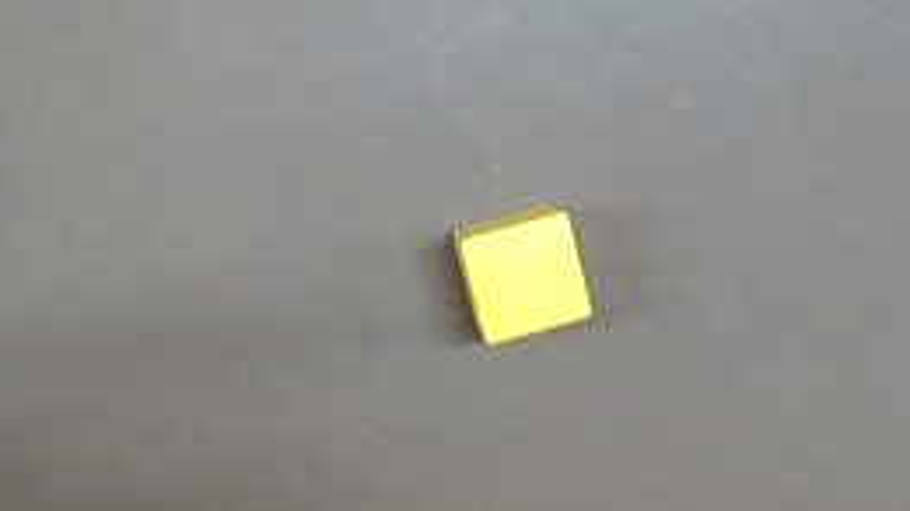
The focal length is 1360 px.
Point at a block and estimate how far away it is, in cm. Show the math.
Position in the image: (519, 257)
Opposite edges: (509, 219), (537, 331)
Size in pixels = sqrt((537 - 509)^2 + (331 - 219)^2) = 115 px
Physical size ≈ 5.2 cm
Depth = focal length * physical size / size in pixels = 1360 * 5.2 / 115 = 61.5 cm
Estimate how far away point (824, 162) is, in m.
0.64
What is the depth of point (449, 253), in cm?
64.8
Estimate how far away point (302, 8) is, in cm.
62.7
